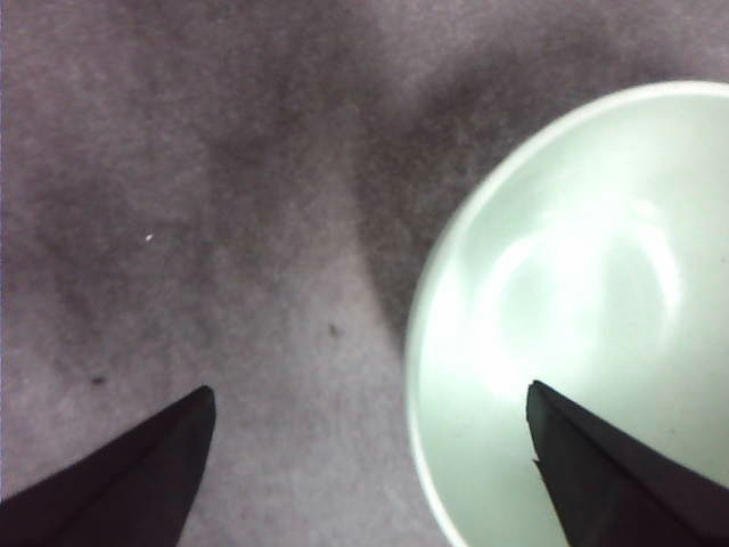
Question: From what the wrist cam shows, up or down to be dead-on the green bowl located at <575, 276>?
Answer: Move up in the image.

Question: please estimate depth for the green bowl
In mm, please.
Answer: Looks like 170 mm.

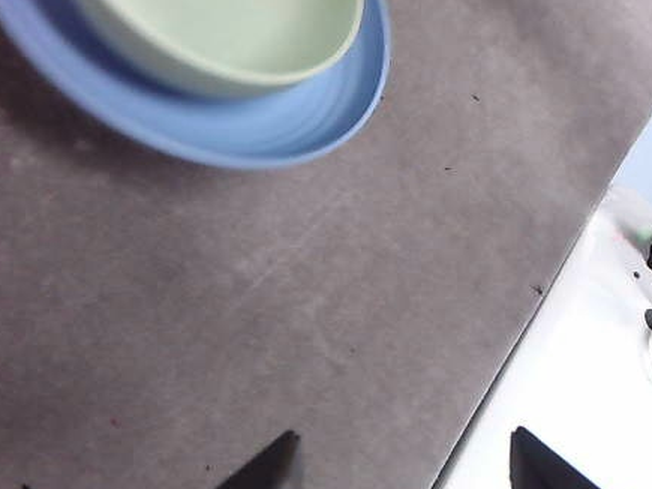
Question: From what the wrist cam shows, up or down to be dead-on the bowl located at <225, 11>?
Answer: Move up in the image.

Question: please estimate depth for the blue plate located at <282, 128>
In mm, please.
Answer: Looks like 421 mm.

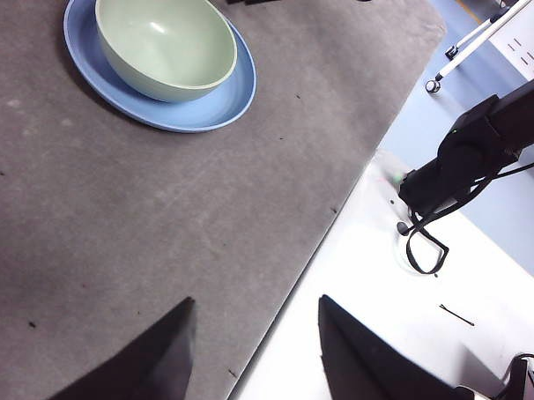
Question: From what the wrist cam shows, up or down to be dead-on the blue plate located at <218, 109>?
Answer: Move up in the image.

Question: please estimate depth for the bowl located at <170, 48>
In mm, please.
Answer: Looks like 455 mm.

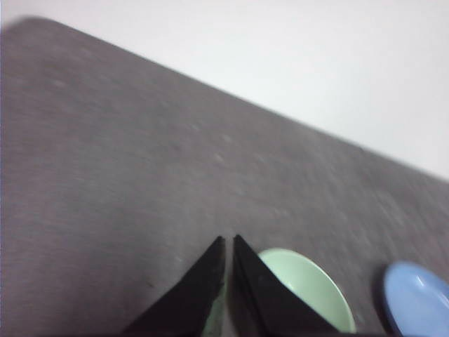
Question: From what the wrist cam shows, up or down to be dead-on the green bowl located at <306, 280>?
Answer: Move down in the image.

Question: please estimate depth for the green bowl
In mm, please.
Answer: Looks like 400 mm.

